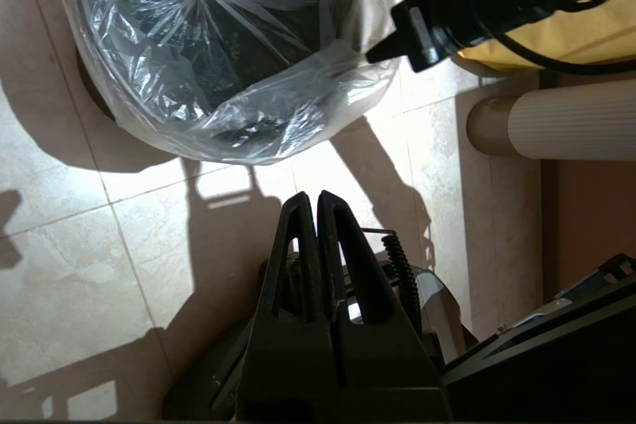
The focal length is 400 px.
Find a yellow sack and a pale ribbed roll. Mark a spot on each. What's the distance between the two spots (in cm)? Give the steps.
Yellow sack: at (616, 31), depth ≈ 68.2 cm
Pale ribbed roll: at (589, 122), depth ≈ 74.2 cm
Difference in the image plane ≈ 14.2 cm
Depth difference = 74.2 - 68.2 = 6.0 cm
Straight-line distance = sqrt(difference in the image plane^2 + depth difference^2) = sqrt(14.2^2 + 6.0^2) = 15.4 cm
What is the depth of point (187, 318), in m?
0.64
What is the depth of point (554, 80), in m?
1.06
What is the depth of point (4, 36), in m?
0.46
